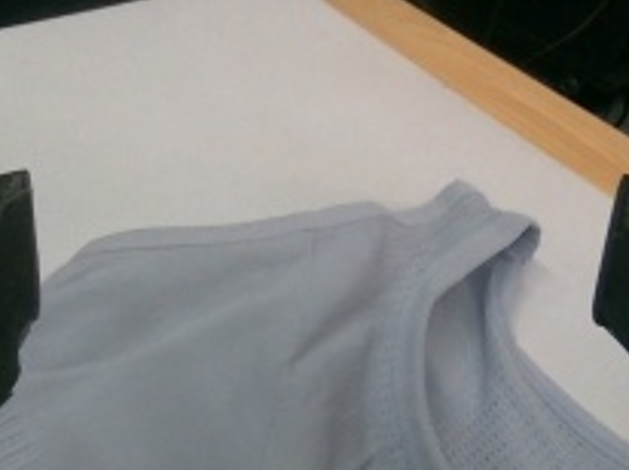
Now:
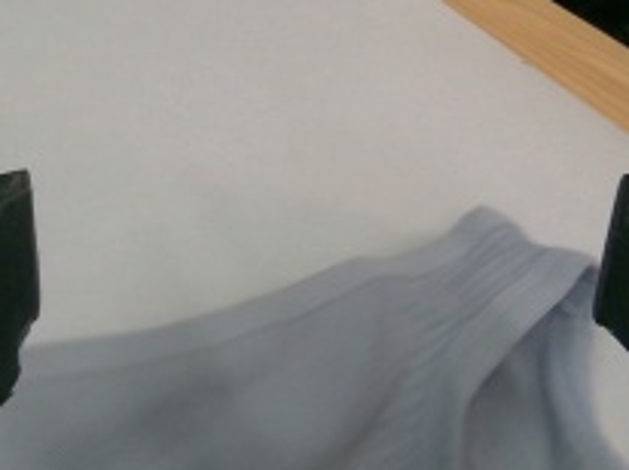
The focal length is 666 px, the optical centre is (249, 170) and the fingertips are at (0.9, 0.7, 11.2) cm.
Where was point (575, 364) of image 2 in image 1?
[506, 295]
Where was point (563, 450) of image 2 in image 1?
[491, 356]
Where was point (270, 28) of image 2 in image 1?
[242, 61]
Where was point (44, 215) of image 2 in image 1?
[45, 210]
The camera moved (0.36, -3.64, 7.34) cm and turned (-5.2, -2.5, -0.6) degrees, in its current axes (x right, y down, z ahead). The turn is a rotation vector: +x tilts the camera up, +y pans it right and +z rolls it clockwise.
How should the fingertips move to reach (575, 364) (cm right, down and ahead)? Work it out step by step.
Match in image 1: (506, 295)
Lens distortion: small
Corrected for the turn = (506, 295) rotated by (5.2, 2.5, 0.6) degrees = (535, 238)
Shift in y = 238 - 364 = -126 px
Pixels from centre = 238 - 170 = 68 px
Depth = (focal length * move down - pixels from centre * move ahead) / shift = (666 * (-3.64) - 68 * 7.34) / (-126) = (-2424.24 - 499.12) / (-126) = -2923.36 / (-126) = 23.2 cm
Right of the camera = (x - centre x) * depth / focal length = (575 - 249) * 23.2 / 666 = 11.4 cm
Down from the camera = (y - centre y) * depth / focal length = (364 - 170) * 23.2 / 666 = 6.8 cm
From the fingertips = (right, down, depth) - fingertips = (11.4, 6.8, 23.2) - (0.9, 0.7, 11.2) = (10.5, 6.1, 12.0) cm
Would closing now pinch that exact spot? no
